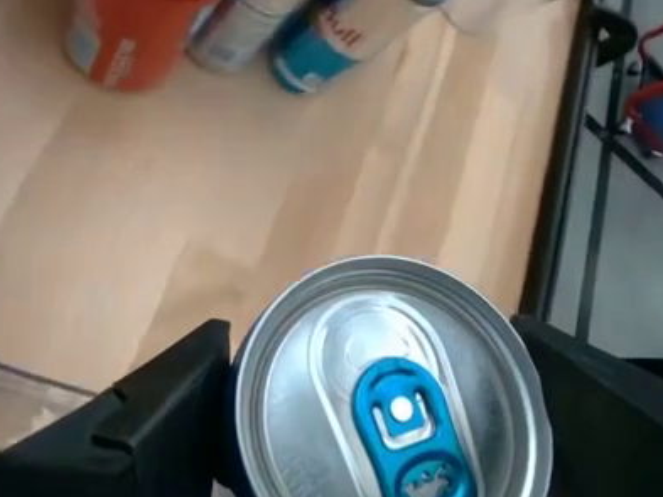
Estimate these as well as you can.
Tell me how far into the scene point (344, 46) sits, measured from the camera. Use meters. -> The depth is 0.33 m.
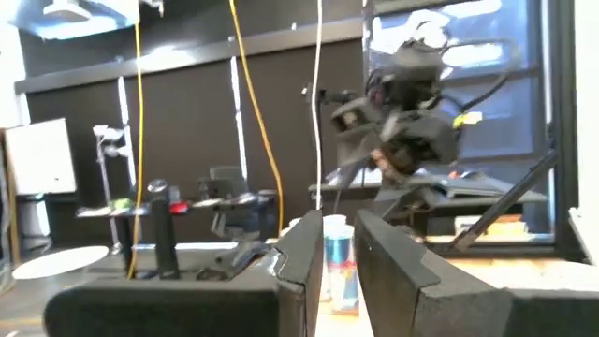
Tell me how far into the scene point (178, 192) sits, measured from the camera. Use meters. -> The depth is 2.56 m.
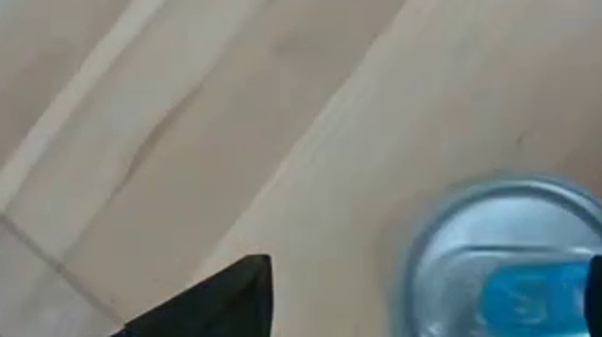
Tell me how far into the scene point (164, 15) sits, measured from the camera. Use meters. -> The depth is 0.27 m.
